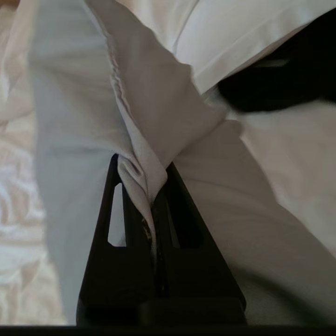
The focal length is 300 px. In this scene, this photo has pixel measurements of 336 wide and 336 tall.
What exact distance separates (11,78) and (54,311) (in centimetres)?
64.8

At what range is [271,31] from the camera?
0.637 metres

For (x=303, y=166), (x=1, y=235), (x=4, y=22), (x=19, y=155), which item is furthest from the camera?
(x=4, y=22)

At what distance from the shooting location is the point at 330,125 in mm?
661

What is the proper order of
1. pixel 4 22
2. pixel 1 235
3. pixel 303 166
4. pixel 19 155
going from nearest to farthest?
pixel 303 166, pixel 1 235, pixel 19 155, pixel 4 22

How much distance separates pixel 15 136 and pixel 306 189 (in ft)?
2.912

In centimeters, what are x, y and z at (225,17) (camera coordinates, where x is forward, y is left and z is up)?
(64.1, -11.4, 31.3)

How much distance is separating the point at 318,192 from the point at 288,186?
0.050 meters

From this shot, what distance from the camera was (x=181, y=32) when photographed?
28.04 inches

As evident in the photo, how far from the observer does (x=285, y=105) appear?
2.338 ft

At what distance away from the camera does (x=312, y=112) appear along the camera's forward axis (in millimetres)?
693

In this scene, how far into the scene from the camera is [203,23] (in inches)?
26.27

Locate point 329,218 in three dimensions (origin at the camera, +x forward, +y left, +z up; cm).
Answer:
(55.4, -26.9, -8.6)

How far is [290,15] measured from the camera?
24.43 inches

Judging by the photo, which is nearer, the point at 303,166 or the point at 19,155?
the point at 303,166

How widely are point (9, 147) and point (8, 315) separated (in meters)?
0.568

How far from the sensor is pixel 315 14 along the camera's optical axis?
60.6 cm

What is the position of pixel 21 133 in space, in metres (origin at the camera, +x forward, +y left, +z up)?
(0.985, 0.519, 0.125)

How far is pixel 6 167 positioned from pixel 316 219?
0.850 m

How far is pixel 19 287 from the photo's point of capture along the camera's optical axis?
0.624 meters

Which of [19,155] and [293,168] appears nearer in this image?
[293,168]

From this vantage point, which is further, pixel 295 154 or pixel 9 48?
pixel 9 48
